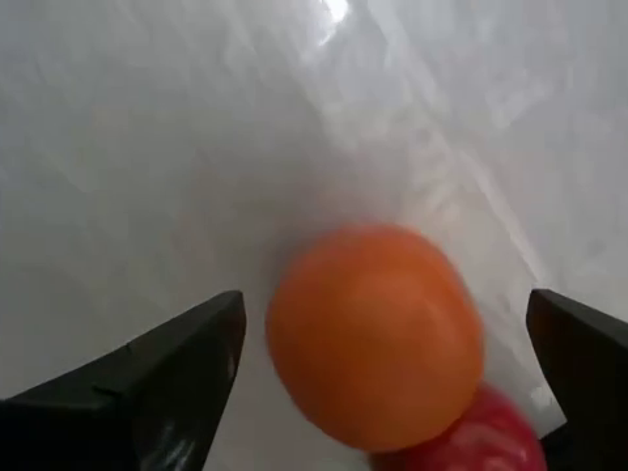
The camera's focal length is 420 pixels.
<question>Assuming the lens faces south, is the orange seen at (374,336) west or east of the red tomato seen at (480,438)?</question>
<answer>east</answer>
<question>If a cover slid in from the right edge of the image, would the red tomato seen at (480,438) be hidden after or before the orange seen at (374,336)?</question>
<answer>before</answer>
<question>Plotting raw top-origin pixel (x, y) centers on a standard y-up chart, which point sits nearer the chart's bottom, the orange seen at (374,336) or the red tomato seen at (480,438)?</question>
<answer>the orange</answer>
